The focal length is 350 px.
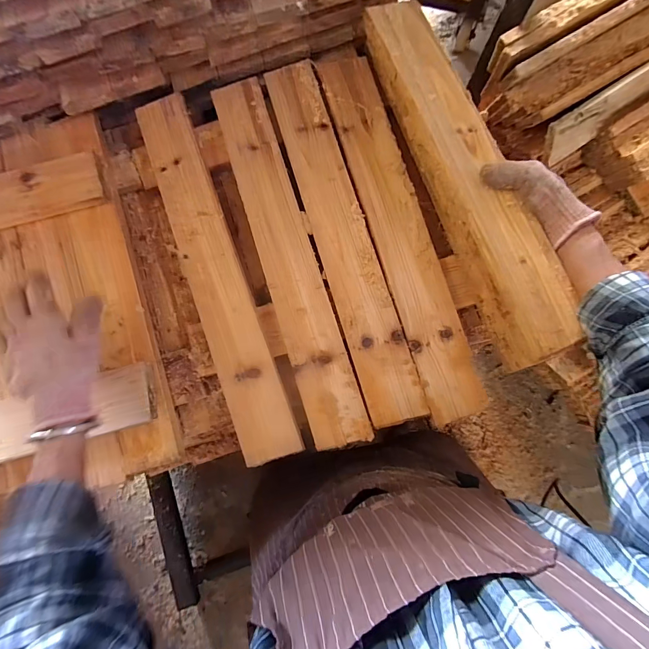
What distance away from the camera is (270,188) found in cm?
49.0

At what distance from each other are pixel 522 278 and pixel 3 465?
657 mm

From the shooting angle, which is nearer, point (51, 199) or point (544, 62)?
point (51, 199)

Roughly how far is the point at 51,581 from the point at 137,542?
3.685 feet

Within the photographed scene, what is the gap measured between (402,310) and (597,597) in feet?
1.025

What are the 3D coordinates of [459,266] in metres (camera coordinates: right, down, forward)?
(0.181, -0.078, 0.474)

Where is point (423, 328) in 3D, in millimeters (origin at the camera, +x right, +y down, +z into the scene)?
(125, 5, 446)

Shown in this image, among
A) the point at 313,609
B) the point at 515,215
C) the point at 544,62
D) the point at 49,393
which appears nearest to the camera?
the point at 313,609

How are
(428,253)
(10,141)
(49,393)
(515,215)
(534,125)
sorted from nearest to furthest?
(49,393) → (515,215) → (428,253) → (10,141) → (534,125)

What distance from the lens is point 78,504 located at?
31.3 cm

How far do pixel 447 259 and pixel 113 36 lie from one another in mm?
514

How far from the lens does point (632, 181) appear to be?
69.6 centimetres

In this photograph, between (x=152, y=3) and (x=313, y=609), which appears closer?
(x=313, y=609)

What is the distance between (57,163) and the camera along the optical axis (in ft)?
1.590

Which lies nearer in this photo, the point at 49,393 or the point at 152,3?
the point at 49,393

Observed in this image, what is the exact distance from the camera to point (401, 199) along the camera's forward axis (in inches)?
18.80

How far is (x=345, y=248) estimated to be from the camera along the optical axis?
1.541 feet

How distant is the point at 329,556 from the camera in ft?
0.921

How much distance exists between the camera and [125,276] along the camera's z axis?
473 mm

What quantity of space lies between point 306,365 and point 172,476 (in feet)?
3.404

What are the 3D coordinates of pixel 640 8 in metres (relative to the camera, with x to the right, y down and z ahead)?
(0.594, -0.593, 0.661)

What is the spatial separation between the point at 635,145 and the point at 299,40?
0.659m

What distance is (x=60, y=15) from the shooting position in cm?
38.3
